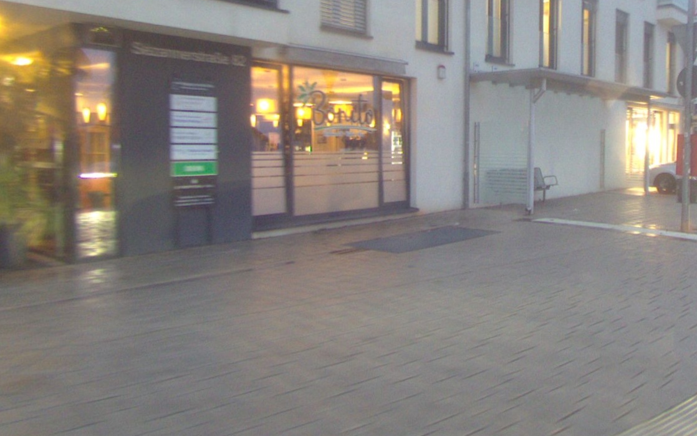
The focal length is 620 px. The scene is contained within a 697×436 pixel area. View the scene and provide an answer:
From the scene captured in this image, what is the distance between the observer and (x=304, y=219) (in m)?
10.8

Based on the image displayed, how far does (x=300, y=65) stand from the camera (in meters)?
11.1

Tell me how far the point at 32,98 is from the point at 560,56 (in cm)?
1321

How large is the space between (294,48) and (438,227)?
149 inches

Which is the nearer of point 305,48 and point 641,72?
point 305,48

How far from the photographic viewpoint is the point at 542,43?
16.1 meters

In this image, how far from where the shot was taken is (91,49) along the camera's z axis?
27.8 ft

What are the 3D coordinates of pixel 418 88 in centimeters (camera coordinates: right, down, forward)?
(142, -253, 1243)

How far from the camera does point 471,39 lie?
43.8 feet

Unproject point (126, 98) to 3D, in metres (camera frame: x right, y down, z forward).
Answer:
(-2.88, -1.53, 8.49)

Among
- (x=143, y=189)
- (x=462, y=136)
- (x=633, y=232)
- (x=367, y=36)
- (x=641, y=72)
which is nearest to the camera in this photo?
(x=143, y=189)

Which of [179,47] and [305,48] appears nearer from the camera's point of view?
[179,47]

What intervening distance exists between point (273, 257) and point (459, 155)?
21.2 feet

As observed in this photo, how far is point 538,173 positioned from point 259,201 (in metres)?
8.54

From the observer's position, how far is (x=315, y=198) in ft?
36.2

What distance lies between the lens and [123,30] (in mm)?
8342

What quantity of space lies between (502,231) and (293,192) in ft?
11.7

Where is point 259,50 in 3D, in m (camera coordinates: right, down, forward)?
(-1.39, -2.52, 9.80)

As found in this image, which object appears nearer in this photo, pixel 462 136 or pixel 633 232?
pixel 633 232

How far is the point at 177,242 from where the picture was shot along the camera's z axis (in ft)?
30.1

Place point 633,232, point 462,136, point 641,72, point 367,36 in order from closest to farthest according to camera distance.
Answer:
point 633,232 < point 367,36 < point 462,136 < point 641,72

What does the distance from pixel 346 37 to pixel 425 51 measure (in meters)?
2.18

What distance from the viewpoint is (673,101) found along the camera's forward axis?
22.6 metres
